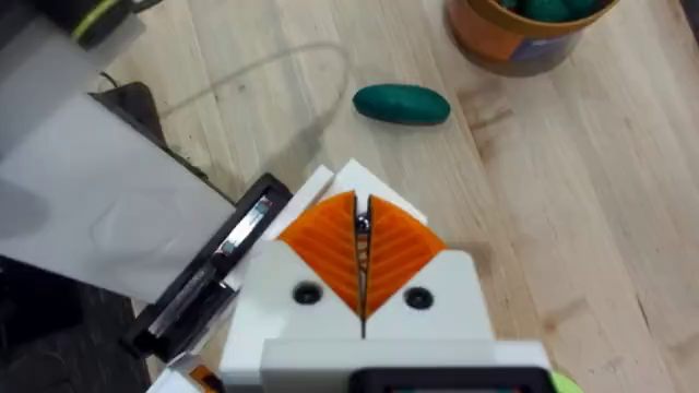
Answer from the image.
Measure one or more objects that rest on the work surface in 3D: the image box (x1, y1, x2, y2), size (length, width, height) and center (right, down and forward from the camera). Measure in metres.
- dark green oval object: [353, 84, 450, 126], [0.091, 0.034, 0.030], [0.049, -0.086, 0.385] m

